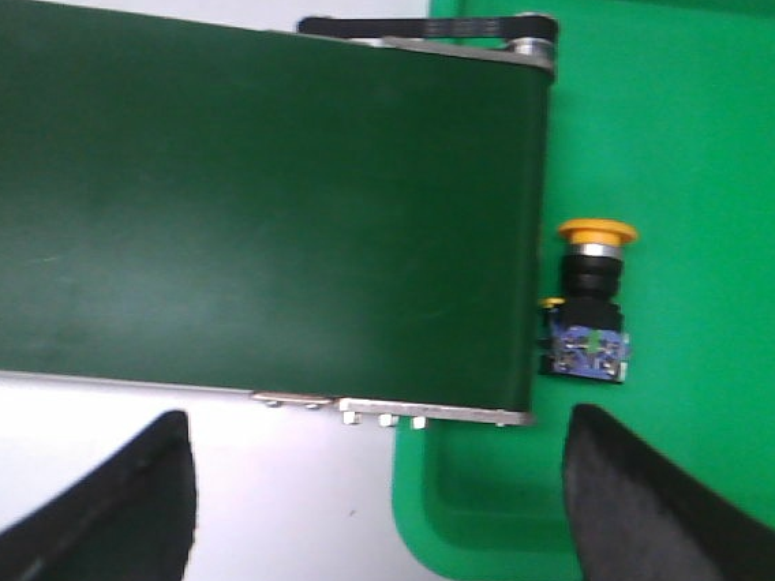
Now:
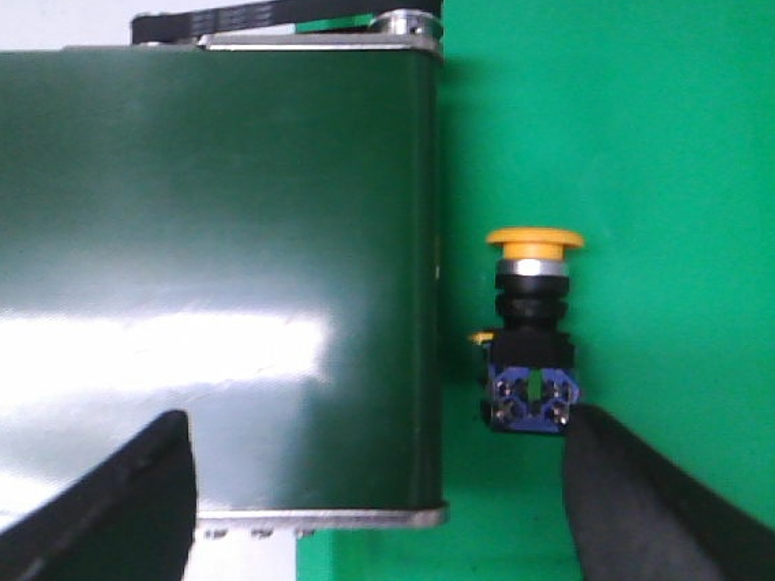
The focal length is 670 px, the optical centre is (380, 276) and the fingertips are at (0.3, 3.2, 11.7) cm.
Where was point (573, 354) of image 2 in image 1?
[623, 321]
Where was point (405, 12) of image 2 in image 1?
[532, 40]
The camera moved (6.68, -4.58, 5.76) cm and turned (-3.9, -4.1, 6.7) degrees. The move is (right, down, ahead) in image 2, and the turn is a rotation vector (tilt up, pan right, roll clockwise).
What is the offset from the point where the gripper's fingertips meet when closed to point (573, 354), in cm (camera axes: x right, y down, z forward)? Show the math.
Same point in image 1: (623, 321)
Lens distortion: small
Without the rotation = (623, 321) rotated by (3.9, 4.1, -6.7) degrees = (680, 244)
Parallax in y = 244 - 354 = -110 px
Pixels from centre = 244 - 276 = -32 px
Depth = (focal length · move down - pixels from centre · move ahead) / parallax = (670 · (-4.58) - (-32) · 5.76) / (-110) = (-3068.6 - (-184.32)) / (-110) = -2884.28 / (-110) = 26.2 cm
Right of the camera = (x - centre x) · depth / focal length = (573 - 380) · 26.2 / 670 = 7.5 cm
Down from the camera = (y - centre y) · depth / focal length = (354 - 276) · 26.2 / 670 = 3.1 cm
Offset = (right, down, depth) - fingertips = (7.5, 3.1, 26.2) - (0.3, 3.2, 11.7) = (7.2, -0.1, 14.5) cm
Would closing now pinch that exact spot? no
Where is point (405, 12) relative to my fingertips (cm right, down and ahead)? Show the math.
Same point in image 1: (532, 40)
Lens distortion: small
Without the rotation = (532, 40) rotated by (3.9, 4.1, -6.7) degrees = (555, -37)
Parallax in x = 555 - 405 = 150 px
Pixels from centre = 555 - 380 = 175 px
Depth = (focal length · move right - pixels from centre · move ahead) / parallax = (670 · 6.68 - 175 · 5.76) / 150 = (4475.6 - 1008) / 150 = 3467.6 / 150 = 23.1 cm
Right of the camera = (x - centre x) · depth / focal length = (405 - 380) · 23.1 / 670 = 0.9 cm
Down from the camera = (y - centre y) · depth / focal length = (12 - 276) · 23.1 / 670 = -9.1 cm
Offset = (right, down, depth) - fingertips = (0.9, -9.1, 23.1) - (0.3, 3.2, 11.7) = (0.6, -12.3, 11.4) cm
Would closing now pinch that exact spot? no
